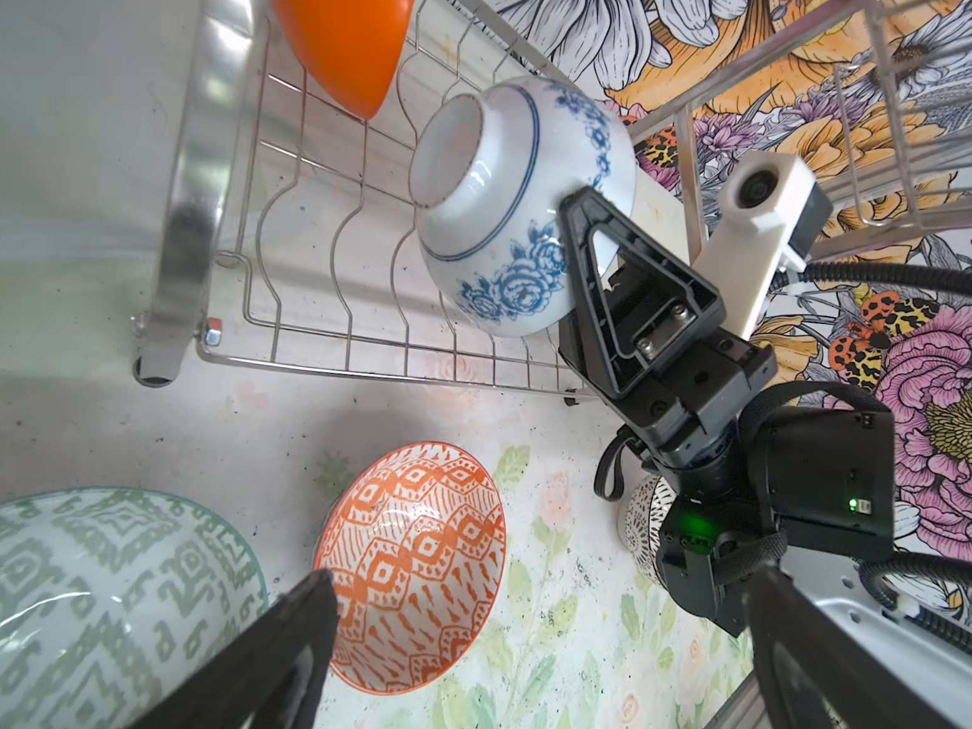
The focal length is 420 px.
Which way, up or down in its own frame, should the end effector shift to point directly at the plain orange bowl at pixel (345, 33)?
The gripper should go up.
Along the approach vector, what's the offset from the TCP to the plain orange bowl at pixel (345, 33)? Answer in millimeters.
The plain orange bowl at pixel (345, 33): 167 millimeters.
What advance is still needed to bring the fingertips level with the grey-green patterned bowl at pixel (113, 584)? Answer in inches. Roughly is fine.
About 2 inches.
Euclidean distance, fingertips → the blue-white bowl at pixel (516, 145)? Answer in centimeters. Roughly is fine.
It's 15 centimeters.
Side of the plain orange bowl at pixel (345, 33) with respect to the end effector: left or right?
I'm going with left.
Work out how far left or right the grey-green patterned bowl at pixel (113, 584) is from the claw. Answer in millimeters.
Something like 179 millimeters left.
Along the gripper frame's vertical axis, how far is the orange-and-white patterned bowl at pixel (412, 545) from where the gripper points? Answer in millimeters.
Move 138 millimeters down.
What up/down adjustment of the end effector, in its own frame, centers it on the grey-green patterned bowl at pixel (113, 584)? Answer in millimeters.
It's 71 millimeters down.
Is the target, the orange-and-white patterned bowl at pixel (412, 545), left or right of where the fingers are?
I'd say left.
